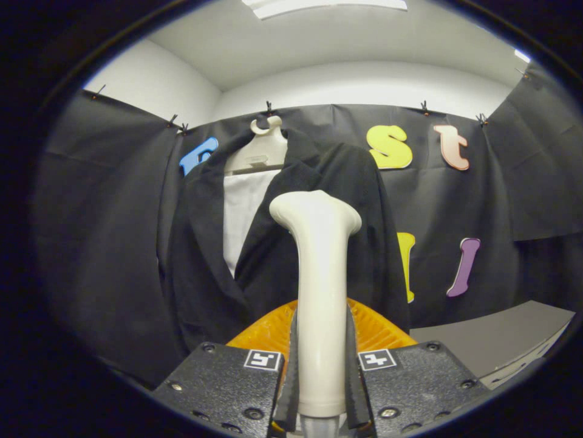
Input: please estimate depth for pixel (459, 139)
A) 2587 millimeters
B) 1230 millimeters
C) 5442 millimeters
D) 585 millimeters
Output: D)
Input: distance from camera to pixel (430, 112)?
A) 419 millimeters
B) 266 millimeters
C) 662 millimeters
Output: C)
Input: In the actual world, pixel (290, 188) is how far from pixel (430, 112)?
A) 982 millimeters
B) 2811 millimeters
C) 1661 millimeters
Output: A)
Input: Is pixel (252, 103) in excess of 800 millimeters from the lens?
A) Yes
B) No
Output: A)
Input: Pixel (394, 91) to pixel (218, 104), how far?
A) 1590 millimeters
B) 4518 millimeters
C) 2681 millimeters
D) 7616 millimeters
Output: A)
Input: How far would I have to move to get from pixel (252, 103) to pixel (459, 139) in a straight line?
A) 1457 millimeters
B) 1019 millimeters
C) 2084 millimeters
D) 2980 millimeters
Output: A)
Input: Does pixel (290, 188) appear deeper in the image than pixel (394, 91)?
A) Yes
B) No
Output: B)
Input: How far is pixel (399, 277) from where the picture was taken?
A) 237 millimeters
B) 2168 millimeters
C) 496 millimeters
D) 1037 millimeters
Output: A)
